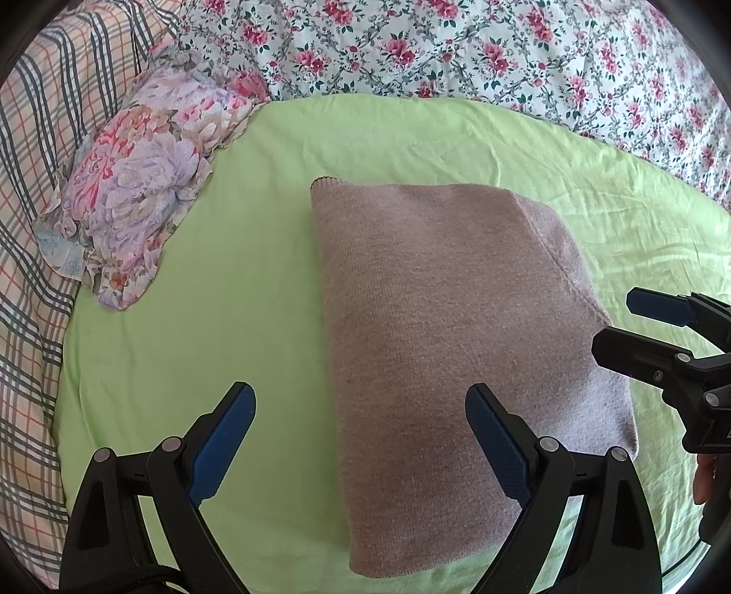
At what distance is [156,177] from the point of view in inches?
11.54

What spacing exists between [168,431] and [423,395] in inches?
8.85

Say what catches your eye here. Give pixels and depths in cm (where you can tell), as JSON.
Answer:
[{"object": "plaid blanket", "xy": [32, 192]}, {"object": "floral pillow", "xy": [142, 183], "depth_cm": 27.9}, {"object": "green sheet", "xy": [206, 283], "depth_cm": 27.0}, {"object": "folded mauve-grey knit garment", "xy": [448, 329], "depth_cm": 16.3}, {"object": "floral quilt", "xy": [457, 50]}]

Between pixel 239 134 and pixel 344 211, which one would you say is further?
pixel 239 134

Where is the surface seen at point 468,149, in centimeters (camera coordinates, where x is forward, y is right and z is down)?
(31.1, 14.2, -20.8)

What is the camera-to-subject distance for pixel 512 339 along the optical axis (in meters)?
0.159

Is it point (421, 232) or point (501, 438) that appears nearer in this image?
point (501, 438)

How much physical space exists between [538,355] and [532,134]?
35.8 centimetres

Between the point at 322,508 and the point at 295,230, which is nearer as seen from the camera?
the point at 322,508

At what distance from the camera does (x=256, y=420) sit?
0.198 m

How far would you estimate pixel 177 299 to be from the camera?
0.870 feet

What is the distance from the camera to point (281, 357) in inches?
8.73

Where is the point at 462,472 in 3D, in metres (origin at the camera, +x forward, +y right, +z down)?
(0.130, 0.057, 0.092)

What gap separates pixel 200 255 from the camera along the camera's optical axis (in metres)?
0.292

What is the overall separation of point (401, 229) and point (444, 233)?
36mm

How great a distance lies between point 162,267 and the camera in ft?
0.957

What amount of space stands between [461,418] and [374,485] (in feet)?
0.205

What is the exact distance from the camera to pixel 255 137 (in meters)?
0.361
